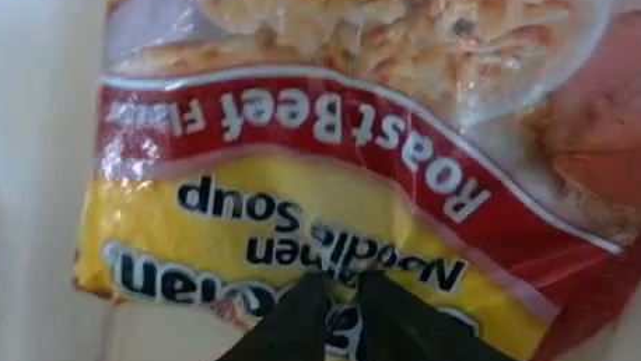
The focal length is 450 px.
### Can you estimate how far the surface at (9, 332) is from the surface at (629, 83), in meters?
About 0.194 m apart.

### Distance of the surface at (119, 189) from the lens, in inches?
Close to 3.8 in.

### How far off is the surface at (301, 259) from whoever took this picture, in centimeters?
Roughly 9.7 cm.

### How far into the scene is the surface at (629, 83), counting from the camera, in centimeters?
The surface at (629, 83) sits about 9.7 cm away.

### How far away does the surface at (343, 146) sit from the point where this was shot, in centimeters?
That's 9.4 cm.

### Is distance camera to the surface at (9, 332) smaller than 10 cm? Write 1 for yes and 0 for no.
0

